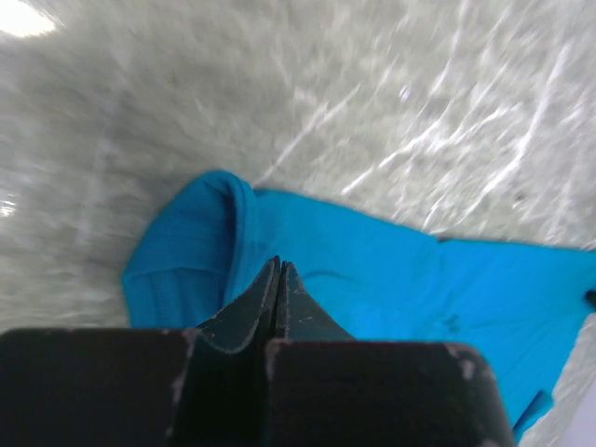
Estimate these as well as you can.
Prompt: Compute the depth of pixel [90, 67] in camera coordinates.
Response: That's 12.8 centimeters.

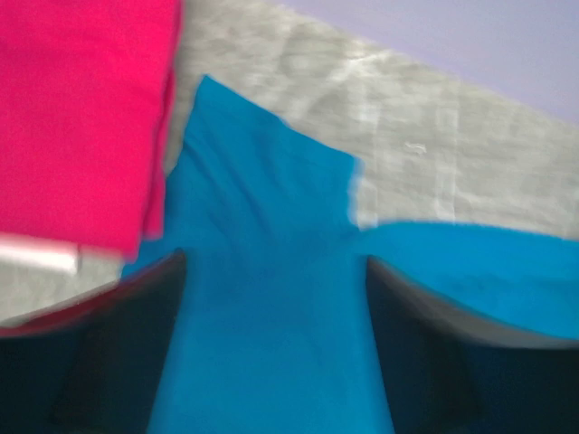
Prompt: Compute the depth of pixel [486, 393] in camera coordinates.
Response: That's 6.1 centimeters.

